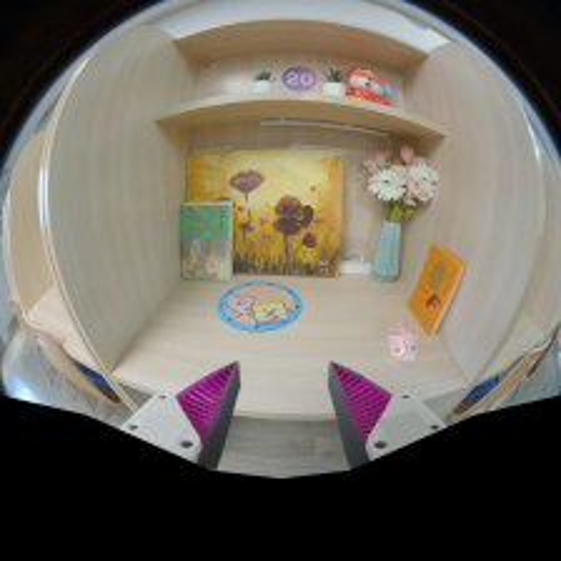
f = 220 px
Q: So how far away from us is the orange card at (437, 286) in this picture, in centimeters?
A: The camera is 42.4 centimeters from the orange card at (437, 286).
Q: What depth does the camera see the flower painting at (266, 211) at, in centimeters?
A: Roughly 64.0 centimeters.
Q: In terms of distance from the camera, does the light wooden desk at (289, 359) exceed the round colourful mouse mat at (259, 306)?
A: no
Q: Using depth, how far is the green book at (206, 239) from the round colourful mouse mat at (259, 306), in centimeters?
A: Around 27.0 centimeters, point to point.
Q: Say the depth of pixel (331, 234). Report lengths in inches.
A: The camera is 25.3 inches from pixel (331, 234).
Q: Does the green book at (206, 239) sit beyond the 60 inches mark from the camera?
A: no
